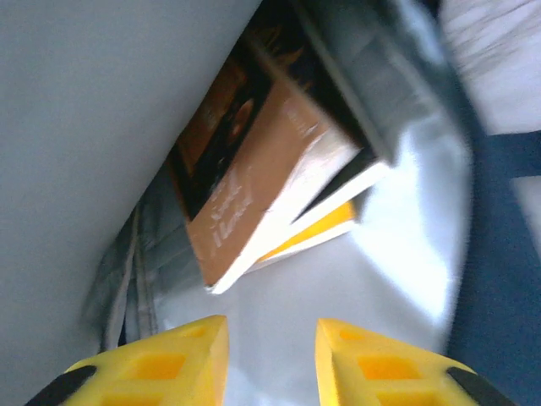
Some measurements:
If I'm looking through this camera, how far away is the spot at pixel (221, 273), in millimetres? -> Around 241 millimetres.
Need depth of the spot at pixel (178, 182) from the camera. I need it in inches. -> Estimated at 11.8 inches.
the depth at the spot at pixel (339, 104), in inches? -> It's 8.0 inches away.
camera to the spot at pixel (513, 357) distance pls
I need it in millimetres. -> It's about 163 millimetres away.
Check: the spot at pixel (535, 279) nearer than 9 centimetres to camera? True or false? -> false
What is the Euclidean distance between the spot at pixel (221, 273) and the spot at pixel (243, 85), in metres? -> Approximately 0.140 metres.
